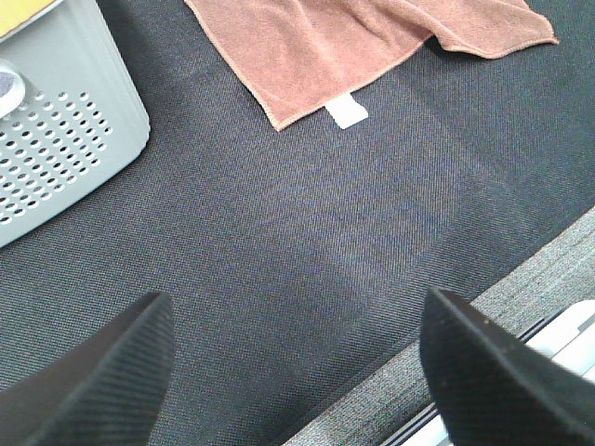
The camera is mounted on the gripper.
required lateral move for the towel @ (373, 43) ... right
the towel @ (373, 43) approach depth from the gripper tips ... 35.7cm
